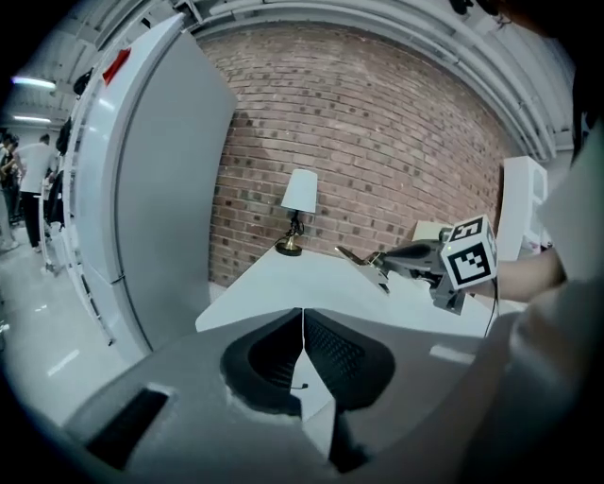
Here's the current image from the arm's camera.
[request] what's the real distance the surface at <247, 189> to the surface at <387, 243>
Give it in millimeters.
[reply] ~838 mm
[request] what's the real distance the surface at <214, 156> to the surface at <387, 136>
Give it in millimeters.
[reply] ~915 mm
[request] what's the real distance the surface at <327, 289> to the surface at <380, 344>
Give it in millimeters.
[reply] ~414 mm
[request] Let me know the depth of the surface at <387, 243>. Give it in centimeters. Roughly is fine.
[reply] ~75 cm
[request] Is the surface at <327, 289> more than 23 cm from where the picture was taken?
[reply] yes
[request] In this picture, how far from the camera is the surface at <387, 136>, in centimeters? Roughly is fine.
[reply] ~62 cm
